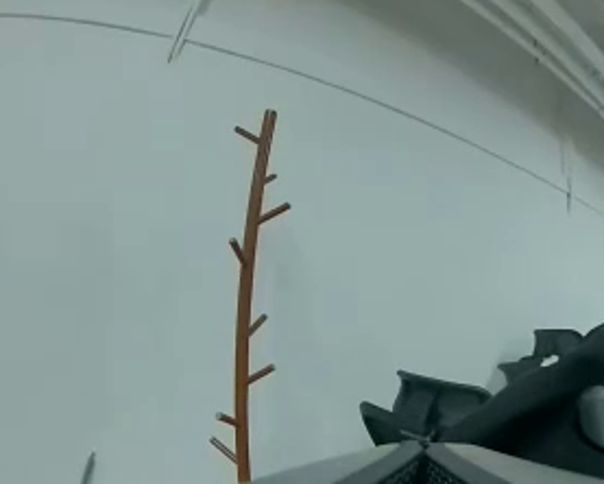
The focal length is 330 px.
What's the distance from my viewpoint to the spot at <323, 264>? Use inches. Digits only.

49.2

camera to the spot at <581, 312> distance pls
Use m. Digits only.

1.669

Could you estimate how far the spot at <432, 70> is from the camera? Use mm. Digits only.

1535

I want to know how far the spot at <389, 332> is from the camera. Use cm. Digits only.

127.6

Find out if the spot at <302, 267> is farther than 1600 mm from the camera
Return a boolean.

false

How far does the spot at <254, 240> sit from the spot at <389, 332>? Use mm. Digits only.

741

